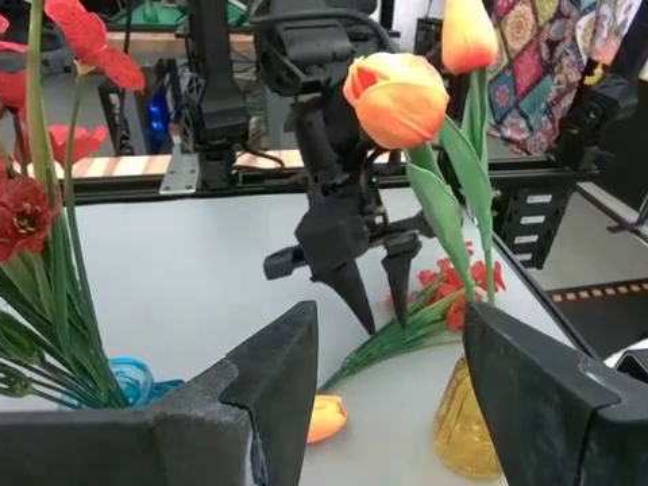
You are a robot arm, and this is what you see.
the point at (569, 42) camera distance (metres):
2.571
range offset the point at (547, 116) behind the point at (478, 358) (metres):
2.793
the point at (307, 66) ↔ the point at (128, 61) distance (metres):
0.225
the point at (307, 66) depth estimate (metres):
0.352
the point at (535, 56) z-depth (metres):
2.933
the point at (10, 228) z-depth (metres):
0.143
